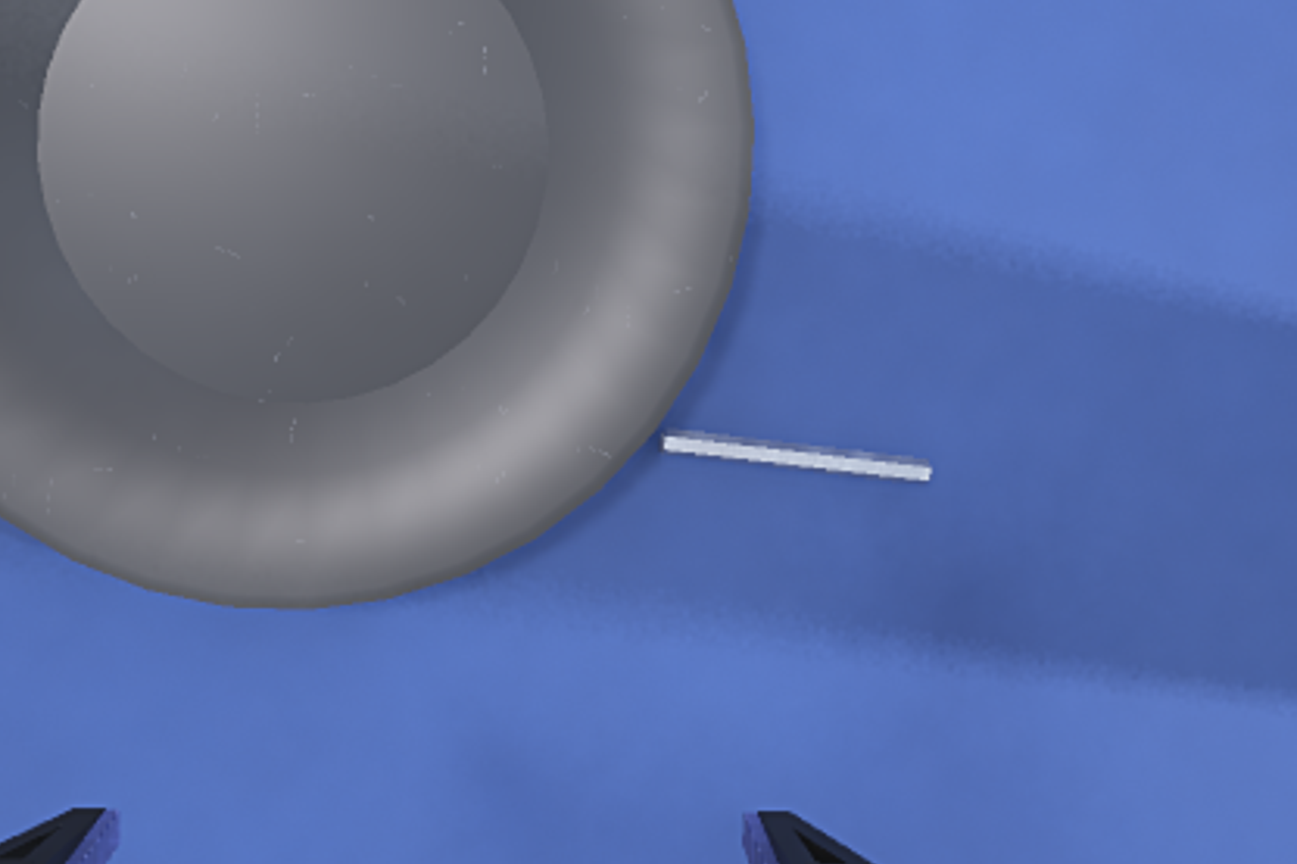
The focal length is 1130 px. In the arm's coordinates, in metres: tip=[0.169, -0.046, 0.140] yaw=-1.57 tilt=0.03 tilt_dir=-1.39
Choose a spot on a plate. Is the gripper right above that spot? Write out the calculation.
Plate: pixel (275, 129)
Spot straight below the gripper: (460, 555)
Gap right in the picture ≈ -0.039 m
Gap up in the picture ≈ 0.092 m
Picture right, in the arm's axes = (cos(yaw), sin(yaw)) = (cos(-1.57), sin(-1.57)) = (0.001, -1.000)
Picture up, in the arm's axes = (-sin(yaw), cos(yaw)) = (1.000, 0.001)
Move = gap right * picture right + gap up * picture up = -0.039 * (0.001, -1.000) + 0.092 * (1.000, 0.001) = (0.092, 0.039) m
Target = tip + move = (0.169, -0.046) + (0.092, 0.039) = (0.261, -0.007) m
Length of the move = sqrt(0.092^2 + 0.039^2) = 0.100 m
Lined up (within 0.02 m)? 0.100 >= 0.02, so no
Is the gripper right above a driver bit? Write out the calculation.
Driver bit: pixel (793, 456)
Spot straight below the gripper: (460, 555)
Gap right in the picture ≈ 0.072 m
Gap up in the picture ≈ 0.023 m
Picture right, in the arm's axes = (cos(yaw), sin(yaw)) = (cos(-1.57), sin(-1.57)) = (0.001, -1.000)
Picture up, in the arm's axes = (-sin(yaw), cos(yaw)) = (1.000, 0.001)
Move = gap right * picture right + gap up * picture up = 0.072 * (0.001, -1.000) + 0.023 * (1.000, 0.001) = (0.023, -0.072) m
Target = tip + move = (0.169, -0.046) + (0.023, -0.072) = (0.192, -0.118) m
Length of the move = sqrt(0.023^2 + (-0.072)^2) = 0.076 m
Lined up (within 0.02 m)? 0.076 >= 0.02, so no
